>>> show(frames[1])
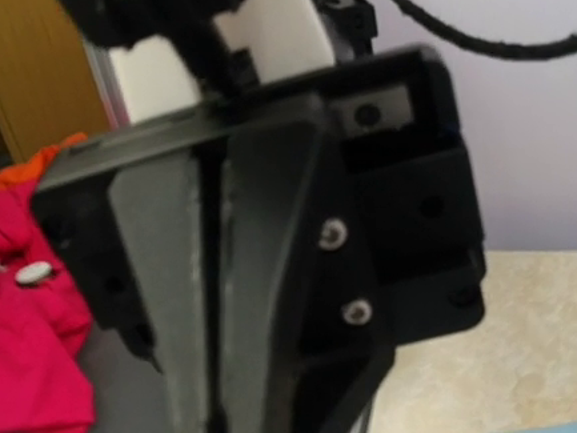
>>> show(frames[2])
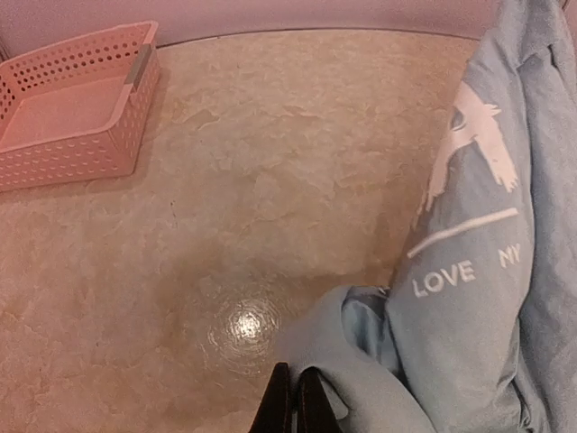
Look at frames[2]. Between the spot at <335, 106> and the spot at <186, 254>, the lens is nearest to the spot at <186, 254>.
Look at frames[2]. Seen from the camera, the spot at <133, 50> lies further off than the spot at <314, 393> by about 11.5 inches.
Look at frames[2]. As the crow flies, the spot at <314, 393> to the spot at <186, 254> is 9.0 inches.
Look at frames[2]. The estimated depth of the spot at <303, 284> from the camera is 10.7 inches.
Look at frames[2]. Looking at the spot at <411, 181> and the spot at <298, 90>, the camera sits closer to the spot at <411, 181>.
